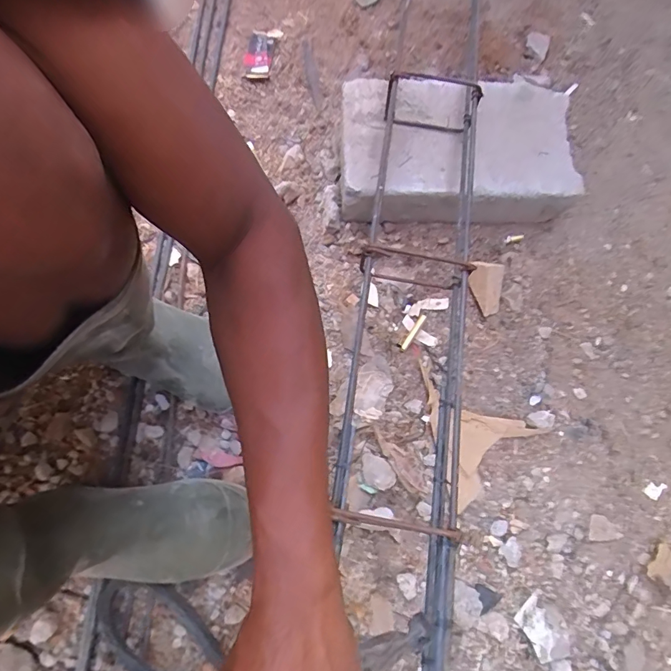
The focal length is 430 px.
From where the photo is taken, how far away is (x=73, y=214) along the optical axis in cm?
16.0

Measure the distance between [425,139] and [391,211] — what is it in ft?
0.337

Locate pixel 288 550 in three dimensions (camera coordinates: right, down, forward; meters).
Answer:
(-0.029, 0.133, 0.267)

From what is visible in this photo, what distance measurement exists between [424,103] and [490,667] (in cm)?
70.2

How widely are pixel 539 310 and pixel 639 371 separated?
145 mm

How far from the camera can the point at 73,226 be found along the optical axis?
0.532 feet

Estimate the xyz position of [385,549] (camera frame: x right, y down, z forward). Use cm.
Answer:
(5.8, 25.0, 50.5)

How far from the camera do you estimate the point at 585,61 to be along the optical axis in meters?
0.679

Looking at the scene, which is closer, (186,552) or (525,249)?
(186,552)

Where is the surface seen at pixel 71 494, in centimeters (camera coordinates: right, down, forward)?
(-26.7, 16.1, 43.6)

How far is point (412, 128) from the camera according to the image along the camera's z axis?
59.5 centimetres

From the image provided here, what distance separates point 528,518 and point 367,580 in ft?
0.661

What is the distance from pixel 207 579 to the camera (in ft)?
1.610

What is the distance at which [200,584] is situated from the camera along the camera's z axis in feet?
1.594

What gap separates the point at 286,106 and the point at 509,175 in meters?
0.370

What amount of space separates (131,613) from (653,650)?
1.870 ft

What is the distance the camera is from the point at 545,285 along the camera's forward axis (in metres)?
0.602

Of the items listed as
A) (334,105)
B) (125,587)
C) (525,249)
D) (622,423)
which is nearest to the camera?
(125,587)

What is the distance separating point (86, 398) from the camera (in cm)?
54.9

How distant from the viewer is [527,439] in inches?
21.08

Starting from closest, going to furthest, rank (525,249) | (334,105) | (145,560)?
(145,560) < (525,249) < (334,105)

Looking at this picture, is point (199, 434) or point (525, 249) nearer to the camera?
point (199, 434)

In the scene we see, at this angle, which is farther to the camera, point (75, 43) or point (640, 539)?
point (640, 539)
